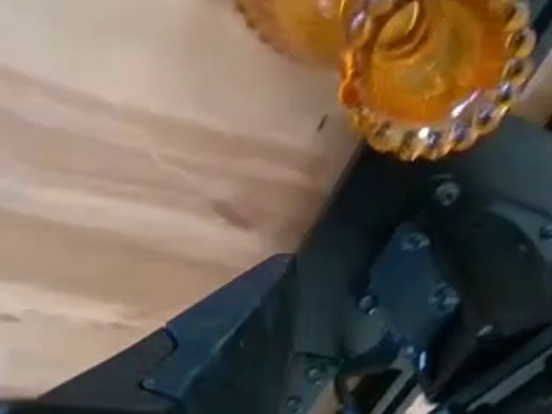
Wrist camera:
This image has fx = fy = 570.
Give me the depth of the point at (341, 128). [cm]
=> 22.1cm.
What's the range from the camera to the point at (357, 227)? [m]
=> 0.215m.
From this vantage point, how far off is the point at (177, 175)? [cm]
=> 22.3cm.
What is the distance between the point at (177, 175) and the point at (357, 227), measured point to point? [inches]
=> 2.8in.
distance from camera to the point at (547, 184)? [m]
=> 0.214m.
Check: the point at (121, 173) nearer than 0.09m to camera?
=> No.
